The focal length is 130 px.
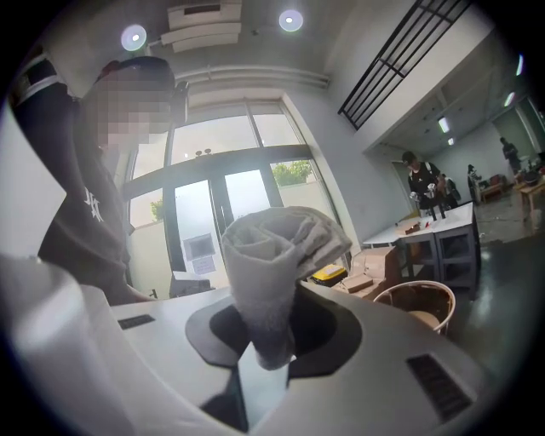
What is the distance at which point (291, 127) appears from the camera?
99.45 inches

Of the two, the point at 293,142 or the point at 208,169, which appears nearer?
the point at 208,169

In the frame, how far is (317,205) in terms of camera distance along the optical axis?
2.150 m

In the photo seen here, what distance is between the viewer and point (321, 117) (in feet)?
7.780

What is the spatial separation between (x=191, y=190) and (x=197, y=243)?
831 millimetres

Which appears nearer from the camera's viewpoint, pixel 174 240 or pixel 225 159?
pixel 174 240

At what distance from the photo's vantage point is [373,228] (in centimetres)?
188.4

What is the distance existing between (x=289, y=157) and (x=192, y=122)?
2.223 meters

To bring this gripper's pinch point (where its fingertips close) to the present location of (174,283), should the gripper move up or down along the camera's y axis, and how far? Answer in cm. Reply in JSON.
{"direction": "down", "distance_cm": 8.9}

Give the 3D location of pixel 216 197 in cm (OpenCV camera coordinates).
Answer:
(-85.2, -31.5, 180.0)

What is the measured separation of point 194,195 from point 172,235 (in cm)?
67.2

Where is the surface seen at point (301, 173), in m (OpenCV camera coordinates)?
(0.509, -0.834, 2.278)

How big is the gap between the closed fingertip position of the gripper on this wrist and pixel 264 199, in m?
1.895

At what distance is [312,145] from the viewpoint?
2.245m

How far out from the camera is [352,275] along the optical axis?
136.2 centimetres

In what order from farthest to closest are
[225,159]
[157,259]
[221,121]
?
[221,121] → [225,159] → [157,259]

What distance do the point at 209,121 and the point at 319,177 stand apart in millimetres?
2565

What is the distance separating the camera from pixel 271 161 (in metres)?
2.136

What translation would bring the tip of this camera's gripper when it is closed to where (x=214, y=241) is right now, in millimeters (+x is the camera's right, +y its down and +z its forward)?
(-824, 266, 1564)

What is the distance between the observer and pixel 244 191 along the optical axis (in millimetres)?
1934

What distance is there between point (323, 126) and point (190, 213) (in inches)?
117.64

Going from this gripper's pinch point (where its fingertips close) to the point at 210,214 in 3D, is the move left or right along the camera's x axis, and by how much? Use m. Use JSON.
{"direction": "left", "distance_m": 0.909}

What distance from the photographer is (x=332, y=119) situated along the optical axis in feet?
8.019

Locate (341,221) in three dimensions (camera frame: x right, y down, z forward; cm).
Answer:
(114.5, 6.0, 206.8)

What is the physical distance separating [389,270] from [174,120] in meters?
4.438

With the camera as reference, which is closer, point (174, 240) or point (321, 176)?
point (174, 240)

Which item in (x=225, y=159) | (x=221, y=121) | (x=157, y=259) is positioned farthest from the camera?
(x=221, y=121)
